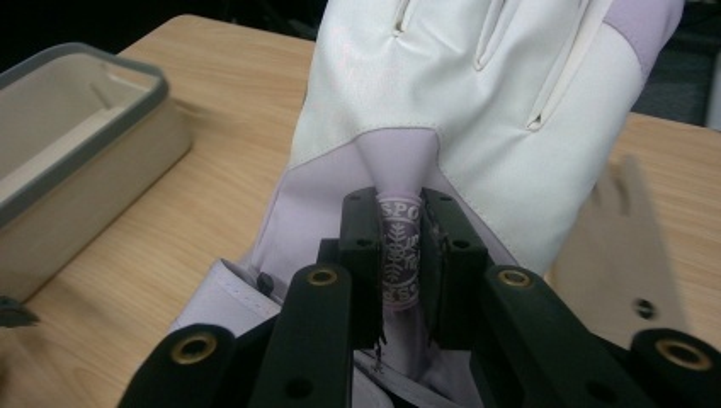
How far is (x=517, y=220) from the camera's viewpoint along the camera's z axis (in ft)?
0.398

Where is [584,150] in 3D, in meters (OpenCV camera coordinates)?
(0.072, -0.017, 0.117)

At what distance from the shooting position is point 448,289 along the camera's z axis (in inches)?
2.97

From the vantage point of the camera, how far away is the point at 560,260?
29.5 centimetres

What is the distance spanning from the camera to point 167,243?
0.355 metres

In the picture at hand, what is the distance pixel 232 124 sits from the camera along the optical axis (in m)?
0.452

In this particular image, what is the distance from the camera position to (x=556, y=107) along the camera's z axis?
11.6cm

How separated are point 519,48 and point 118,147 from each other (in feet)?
1.195

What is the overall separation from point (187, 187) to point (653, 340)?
0.413m

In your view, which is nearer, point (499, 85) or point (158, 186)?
point (499, 85)

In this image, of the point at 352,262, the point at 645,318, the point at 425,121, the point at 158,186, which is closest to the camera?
the point at 352,262

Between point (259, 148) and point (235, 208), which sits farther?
point (259, 148)

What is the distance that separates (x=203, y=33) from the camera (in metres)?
0.598

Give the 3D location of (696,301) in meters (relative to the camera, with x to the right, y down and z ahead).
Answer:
(0.254, 0.074, 0.277)

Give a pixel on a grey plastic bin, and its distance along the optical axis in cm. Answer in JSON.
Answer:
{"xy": [84, 109], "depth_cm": 47.7}

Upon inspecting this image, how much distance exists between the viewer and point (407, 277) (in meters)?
0.094

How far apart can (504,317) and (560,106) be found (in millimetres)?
83

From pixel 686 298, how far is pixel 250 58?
0.561m
